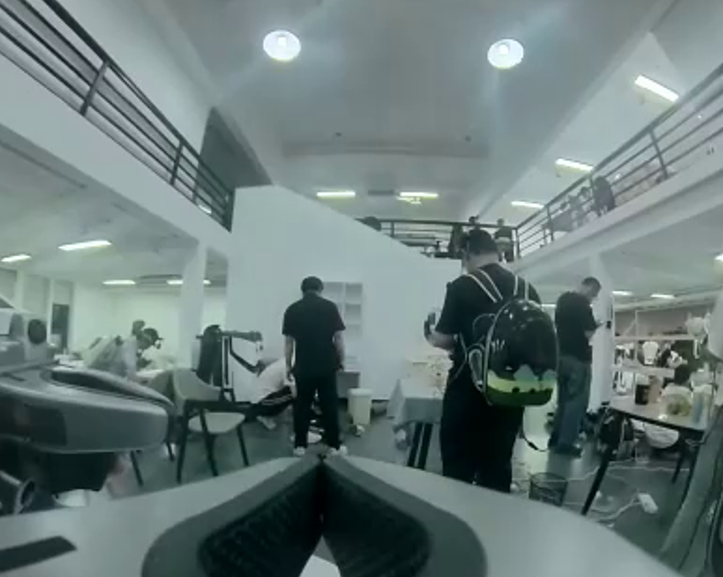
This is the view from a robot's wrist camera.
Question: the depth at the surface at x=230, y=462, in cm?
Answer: 231 centimetres.

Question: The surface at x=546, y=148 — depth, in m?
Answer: 6.44 metres.

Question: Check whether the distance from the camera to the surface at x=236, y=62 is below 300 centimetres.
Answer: No.

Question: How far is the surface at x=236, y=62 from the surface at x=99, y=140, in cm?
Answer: 330 centimetres.

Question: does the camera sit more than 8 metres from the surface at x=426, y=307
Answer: No.

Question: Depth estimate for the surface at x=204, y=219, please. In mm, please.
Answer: 4420 millimetres.

